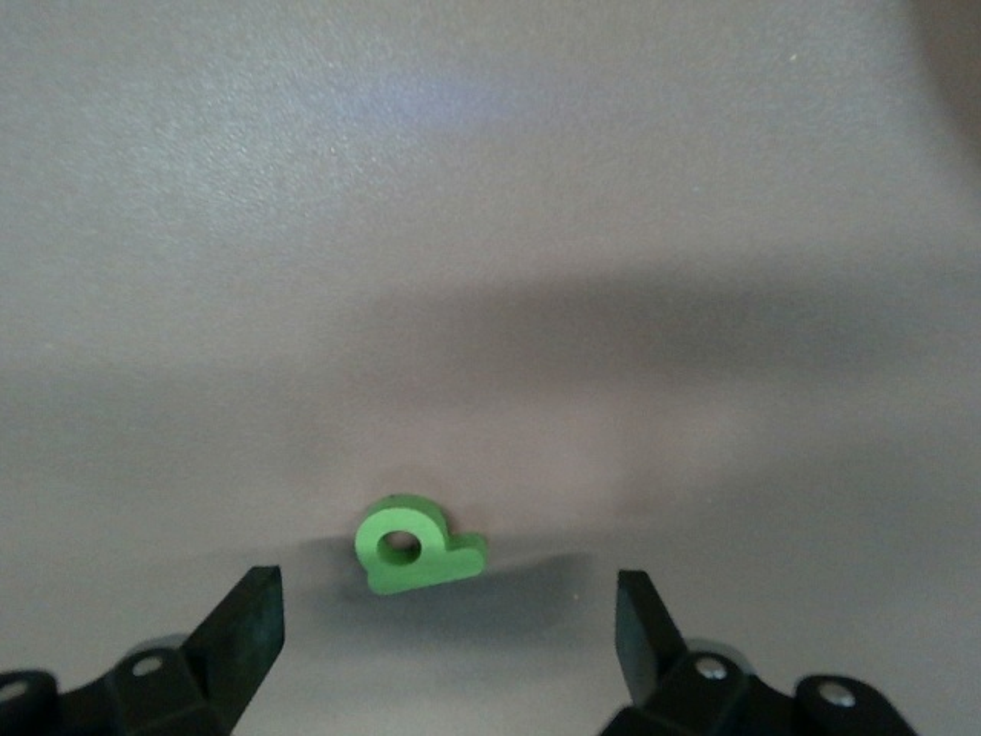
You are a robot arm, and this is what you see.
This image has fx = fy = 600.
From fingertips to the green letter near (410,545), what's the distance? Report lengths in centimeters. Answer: About 1.7 centimeters from the green letter near (410,545).
